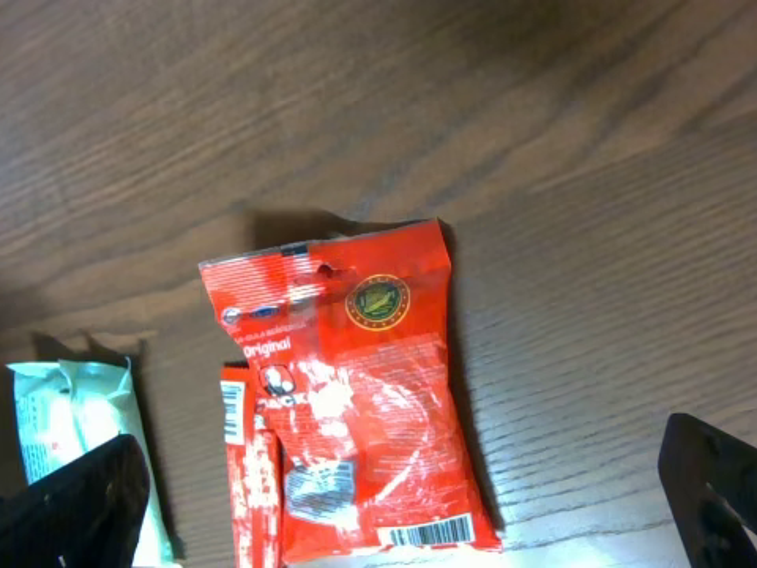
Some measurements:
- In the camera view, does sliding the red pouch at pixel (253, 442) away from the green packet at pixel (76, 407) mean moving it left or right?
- right
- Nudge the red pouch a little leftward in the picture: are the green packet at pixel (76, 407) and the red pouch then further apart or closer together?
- closer together
